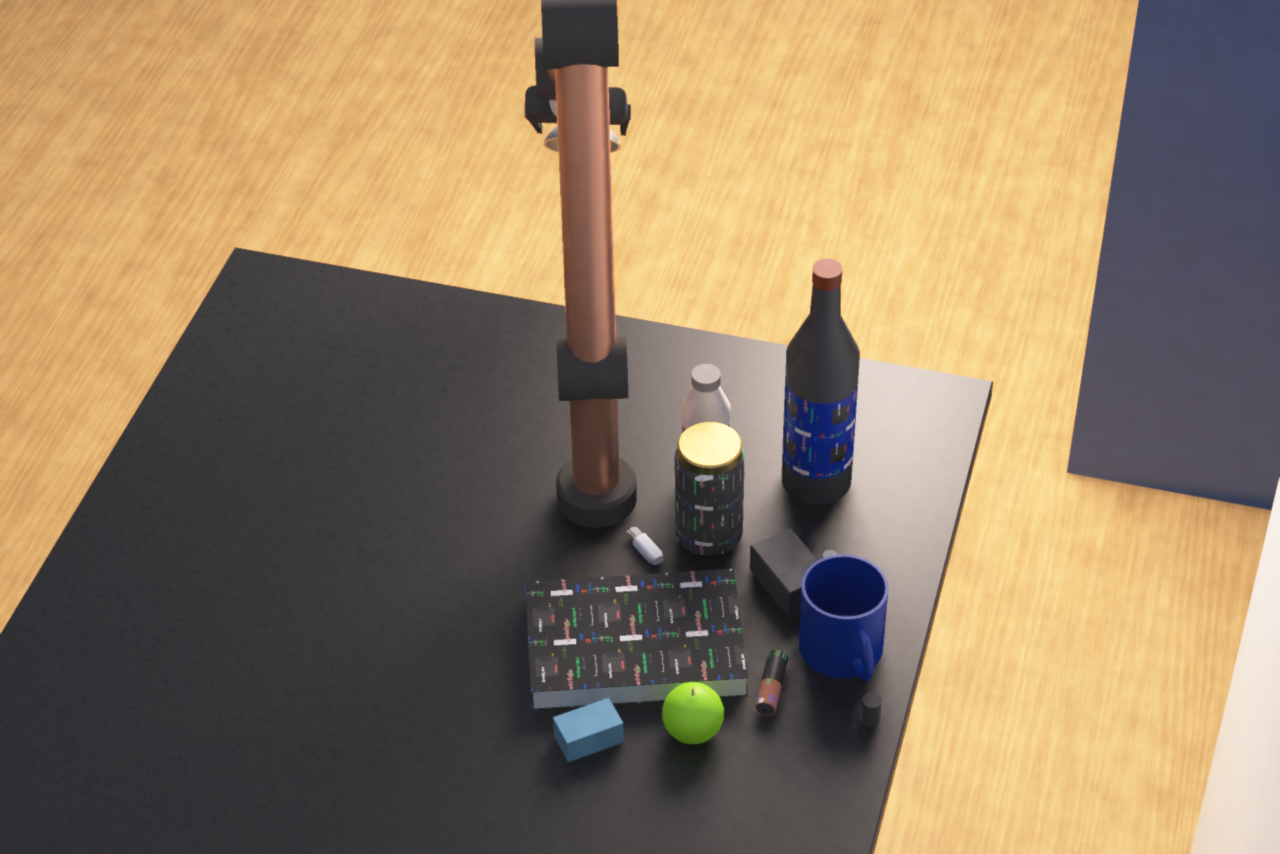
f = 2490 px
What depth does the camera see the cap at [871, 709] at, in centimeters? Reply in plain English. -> The depth is 243 cm.
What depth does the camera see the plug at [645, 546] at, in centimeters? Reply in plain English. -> It's roughly 261 cm from the lens.
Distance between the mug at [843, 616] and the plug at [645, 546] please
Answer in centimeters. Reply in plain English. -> Roughly 22 cm in a straight line.
